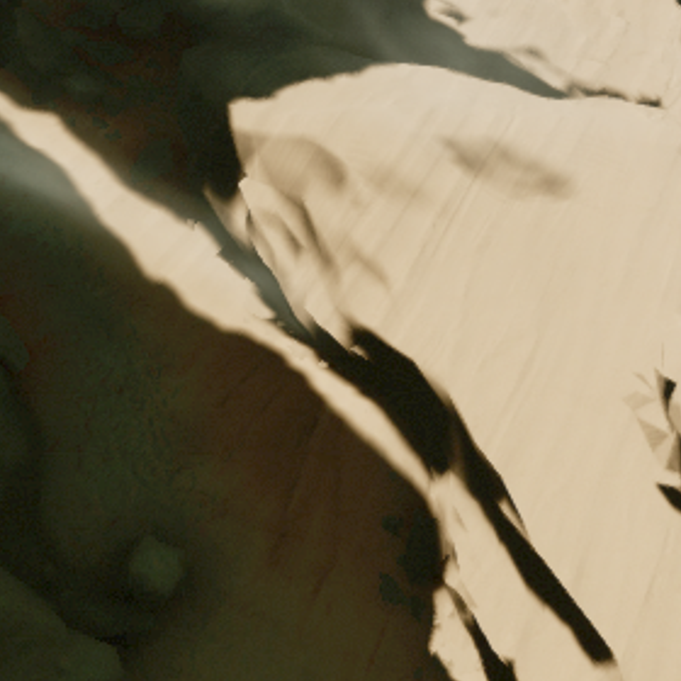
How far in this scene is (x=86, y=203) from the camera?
91.7ft

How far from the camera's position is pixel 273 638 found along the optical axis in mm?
20273

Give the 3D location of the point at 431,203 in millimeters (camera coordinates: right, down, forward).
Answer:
(2904, -4343, 23947)

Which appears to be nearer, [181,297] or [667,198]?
[667,198]

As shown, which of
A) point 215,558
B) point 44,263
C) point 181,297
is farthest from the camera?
point 181,297

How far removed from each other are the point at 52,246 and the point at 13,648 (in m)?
13.4

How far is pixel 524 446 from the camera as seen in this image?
2065 centimetres

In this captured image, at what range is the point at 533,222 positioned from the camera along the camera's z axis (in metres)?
23.6

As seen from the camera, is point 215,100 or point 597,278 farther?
point 215,100

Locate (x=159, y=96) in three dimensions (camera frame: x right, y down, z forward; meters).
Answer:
(-7.24, -10.11, 32.23)

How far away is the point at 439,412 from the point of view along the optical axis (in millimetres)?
23158

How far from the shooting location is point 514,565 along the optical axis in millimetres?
21018

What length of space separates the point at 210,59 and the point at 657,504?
22.5m

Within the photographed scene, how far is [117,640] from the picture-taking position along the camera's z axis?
18.6m

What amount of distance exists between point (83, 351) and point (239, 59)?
1339cm

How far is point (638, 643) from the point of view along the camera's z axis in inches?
724

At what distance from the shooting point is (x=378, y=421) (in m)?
24.1

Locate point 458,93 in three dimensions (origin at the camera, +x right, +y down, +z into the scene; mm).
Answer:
(4153, -8713, 26180)

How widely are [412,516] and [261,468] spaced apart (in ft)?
14.3

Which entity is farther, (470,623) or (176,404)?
(176,404)

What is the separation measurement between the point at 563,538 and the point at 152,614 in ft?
31.1

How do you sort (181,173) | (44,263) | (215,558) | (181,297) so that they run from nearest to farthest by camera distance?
(215,558) < (44,263) < (181,297) < (181,173)

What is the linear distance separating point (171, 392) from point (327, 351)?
4.90 metres
